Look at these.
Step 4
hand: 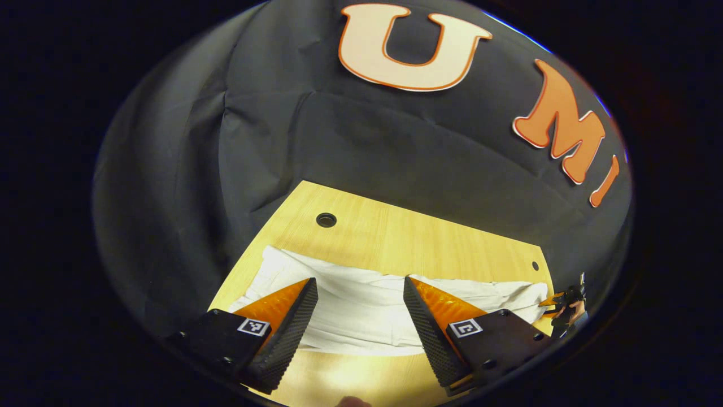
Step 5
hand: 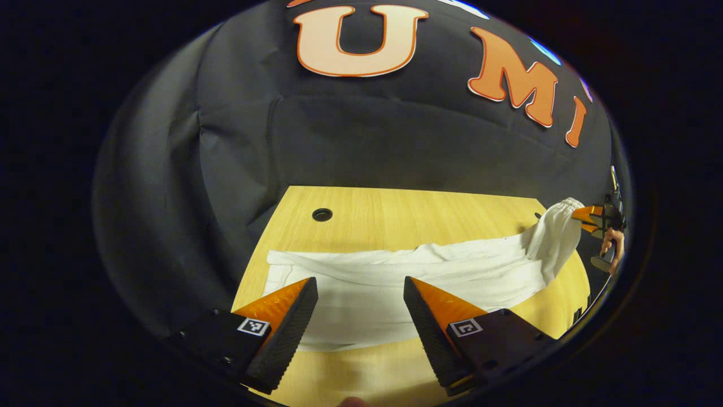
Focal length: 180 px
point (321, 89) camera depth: 341 mm
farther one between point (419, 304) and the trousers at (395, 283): the trousers at (395, 283)
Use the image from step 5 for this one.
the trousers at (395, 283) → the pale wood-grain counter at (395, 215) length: 248 mm
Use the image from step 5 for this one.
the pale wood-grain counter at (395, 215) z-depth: 525 mm
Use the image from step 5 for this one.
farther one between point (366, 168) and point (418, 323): point (366, 168)
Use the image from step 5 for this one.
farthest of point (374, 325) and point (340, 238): point (340, 238)
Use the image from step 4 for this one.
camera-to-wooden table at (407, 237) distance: 536 mm
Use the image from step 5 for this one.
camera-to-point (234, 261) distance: 540 mm
